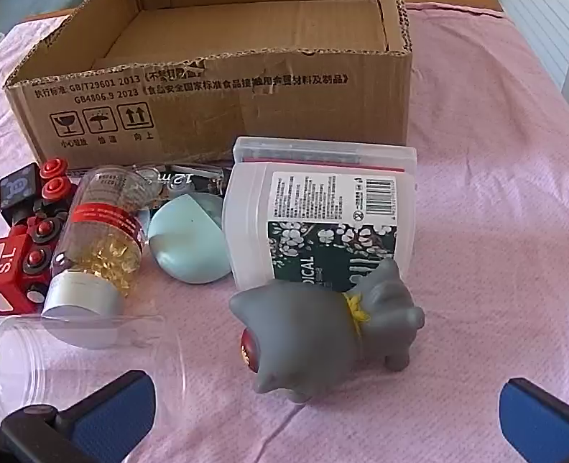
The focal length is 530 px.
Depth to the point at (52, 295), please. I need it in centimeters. The point at (52, 295) sits about 23.6 cm away.
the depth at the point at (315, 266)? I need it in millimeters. Roughly 243 mm.
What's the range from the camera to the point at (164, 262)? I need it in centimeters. Its depth is about 27.6 cm.
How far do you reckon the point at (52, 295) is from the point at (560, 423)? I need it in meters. The distance is about 0.220 m.
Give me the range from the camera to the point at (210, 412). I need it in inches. It's about 9.1 in away.
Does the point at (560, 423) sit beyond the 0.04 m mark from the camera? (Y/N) Y
